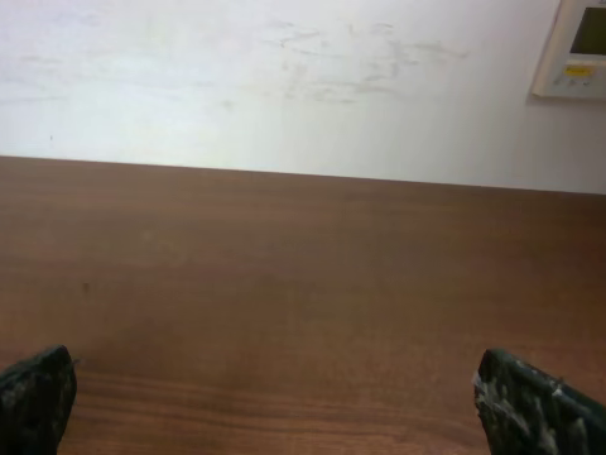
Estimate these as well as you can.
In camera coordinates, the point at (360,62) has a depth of 0.549 meters.
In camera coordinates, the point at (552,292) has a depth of 0.425 meters.
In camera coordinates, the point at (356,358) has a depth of 0.324 meters.
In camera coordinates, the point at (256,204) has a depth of 0.533 meters.
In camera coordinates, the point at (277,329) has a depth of 0.343 meters.
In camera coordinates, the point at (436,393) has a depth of 0.303 meters.
